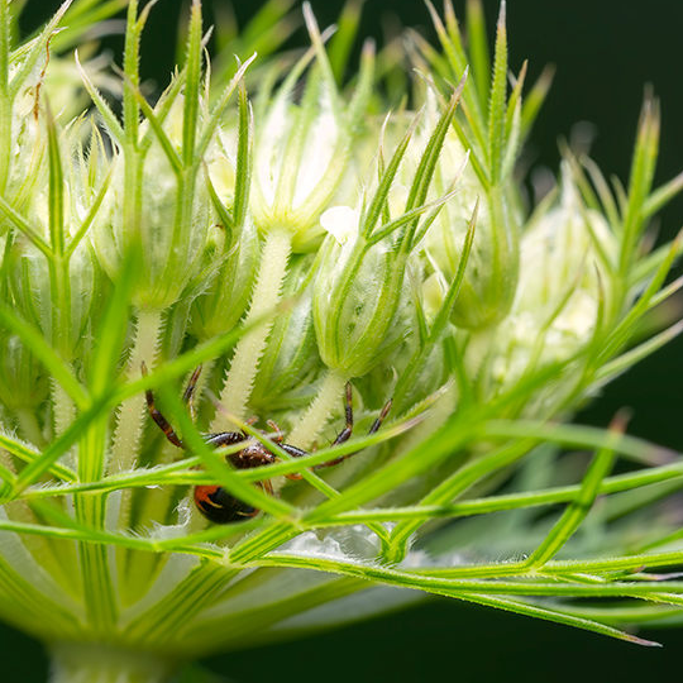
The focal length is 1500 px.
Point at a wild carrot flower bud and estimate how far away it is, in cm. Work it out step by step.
Pixel: (548, 292)
Edges: (502, 388), (571, 166)
Size in pixels = sqrt((571 - 502)**2 + (388 - 166)**2) = 232 px
Actual size ~ 1.1 cm
Distance = focal length * actual size / size in pixels = 1500 * 1.1 / 232 = 7.1 cm
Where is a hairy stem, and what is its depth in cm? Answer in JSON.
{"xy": [261, 333], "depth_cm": 6.0}
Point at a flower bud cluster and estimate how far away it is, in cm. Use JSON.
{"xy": [166, 268], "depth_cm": 5.5}
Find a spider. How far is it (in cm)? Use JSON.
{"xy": [249, 455], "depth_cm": 6.2}
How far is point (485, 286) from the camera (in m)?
0.064
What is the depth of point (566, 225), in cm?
7.1
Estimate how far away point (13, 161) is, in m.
0.056
